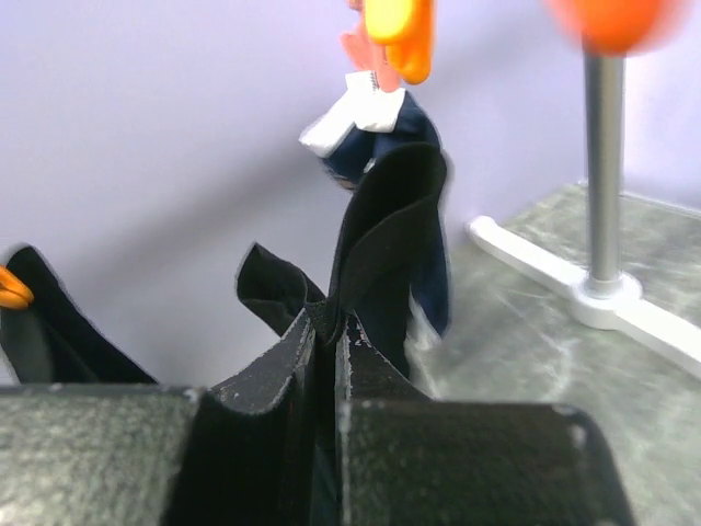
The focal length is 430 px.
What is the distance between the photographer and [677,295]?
397 millimetres

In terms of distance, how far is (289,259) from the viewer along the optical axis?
0.448 meters

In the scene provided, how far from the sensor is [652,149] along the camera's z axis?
0.550 m

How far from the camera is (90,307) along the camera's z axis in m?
0.373

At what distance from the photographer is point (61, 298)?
0.940ft

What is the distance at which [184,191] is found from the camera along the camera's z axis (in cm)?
37.5

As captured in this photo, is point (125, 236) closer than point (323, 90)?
Yes

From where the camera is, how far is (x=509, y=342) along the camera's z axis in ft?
1.327

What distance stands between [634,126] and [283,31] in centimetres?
47.3

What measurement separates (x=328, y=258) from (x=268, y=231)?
0.247 ft

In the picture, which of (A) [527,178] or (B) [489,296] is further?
(A) [527,178]

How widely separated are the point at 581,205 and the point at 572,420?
603mm

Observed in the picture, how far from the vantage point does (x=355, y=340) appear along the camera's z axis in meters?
0.109

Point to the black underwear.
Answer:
(389,219)

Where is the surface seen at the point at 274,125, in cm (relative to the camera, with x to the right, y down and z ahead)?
(-6.8, -12.8, 39.1)

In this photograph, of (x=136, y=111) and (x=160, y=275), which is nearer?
(x=136, y=111)

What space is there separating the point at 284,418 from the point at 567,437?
0.032 metres

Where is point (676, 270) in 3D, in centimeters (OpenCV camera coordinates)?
(32.7, 0.4, 42.3)
